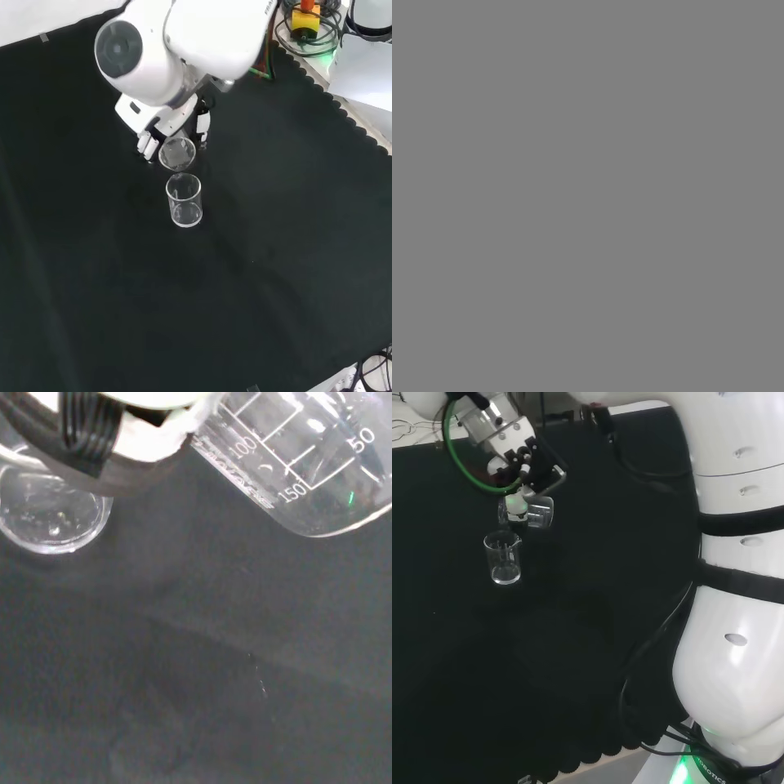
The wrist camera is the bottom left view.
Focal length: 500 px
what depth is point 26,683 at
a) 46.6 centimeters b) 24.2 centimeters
b)
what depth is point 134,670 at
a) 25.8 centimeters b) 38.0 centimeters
a)
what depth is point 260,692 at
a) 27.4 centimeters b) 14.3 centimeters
a)
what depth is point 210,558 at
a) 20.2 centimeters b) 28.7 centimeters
b)
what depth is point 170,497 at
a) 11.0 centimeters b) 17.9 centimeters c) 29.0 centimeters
c)
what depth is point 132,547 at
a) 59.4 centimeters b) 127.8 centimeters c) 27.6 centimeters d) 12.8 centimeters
c)
